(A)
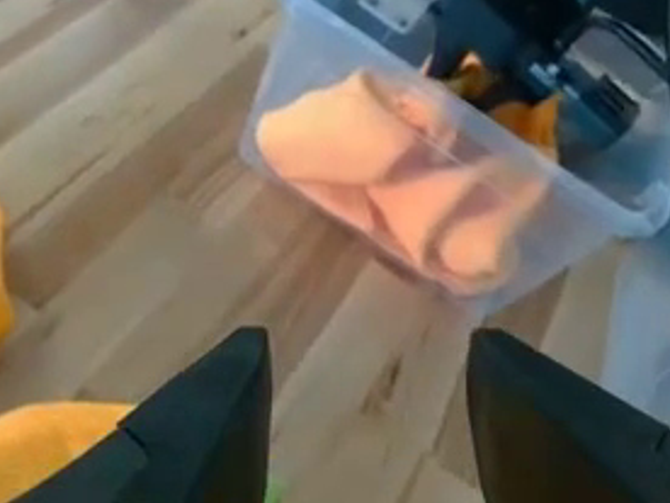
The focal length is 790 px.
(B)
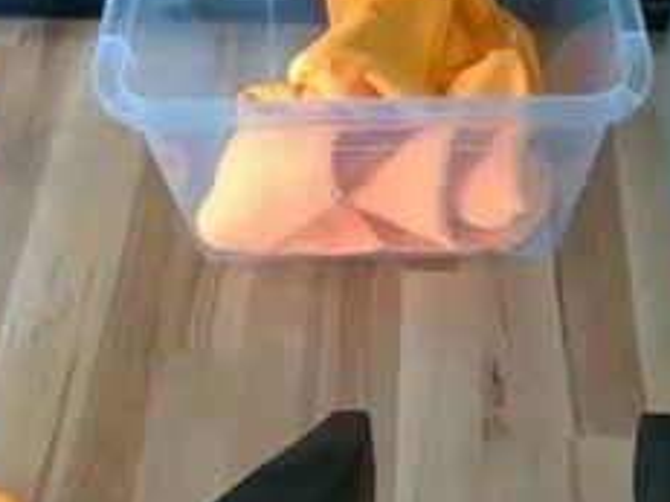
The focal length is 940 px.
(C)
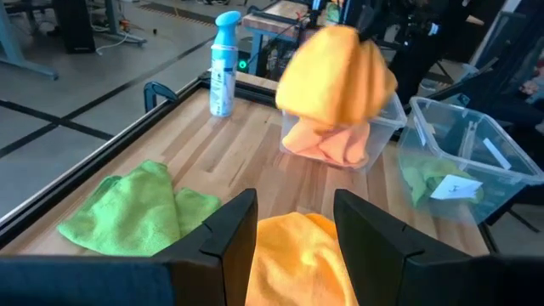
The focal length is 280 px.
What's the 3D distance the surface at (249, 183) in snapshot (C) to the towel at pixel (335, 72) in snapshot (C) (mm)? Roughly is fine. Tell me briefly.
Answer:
About 259 millimetres, straight-line.
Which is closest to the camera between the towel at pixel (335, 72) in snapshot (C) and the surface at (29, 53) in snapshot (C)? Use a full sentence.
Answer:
The towel at pixel (335, 72) in snapshot (C) is the nearer one.
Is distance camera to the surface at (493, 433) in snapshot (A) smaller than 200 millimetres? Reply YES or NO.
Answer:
YES
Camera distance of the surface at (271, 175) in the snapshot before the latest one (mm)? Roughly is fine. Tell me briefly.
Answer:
Around 470 millimetres.
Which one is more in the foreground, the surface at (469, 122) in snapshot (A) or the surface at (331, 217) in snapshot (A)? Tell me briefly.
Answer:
The closer one is the surface at (469, 122) in snapshot (A).
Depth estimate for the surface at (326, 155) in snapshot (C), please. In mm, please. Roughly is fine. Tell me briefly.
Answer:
About 625 millimetres.
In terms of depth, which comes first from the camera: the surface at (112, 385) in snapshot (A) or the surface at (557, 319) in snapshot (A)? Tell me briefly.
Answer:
That would be the surface at (112, 385) in snapshot (A).
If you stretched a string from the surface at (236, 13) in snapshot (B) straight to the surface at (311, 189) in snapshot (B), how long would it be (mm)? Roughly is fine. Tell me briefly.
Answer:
Roughly 181 millimetres in a straight line.
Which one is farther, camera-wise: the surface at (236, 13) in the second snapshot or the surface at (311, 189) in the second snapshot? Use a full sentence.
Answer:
I'd go with the surface at (236, 13) in the second snapshot.
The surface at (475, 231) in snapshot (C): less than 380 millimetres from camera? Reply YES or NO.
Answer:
NO
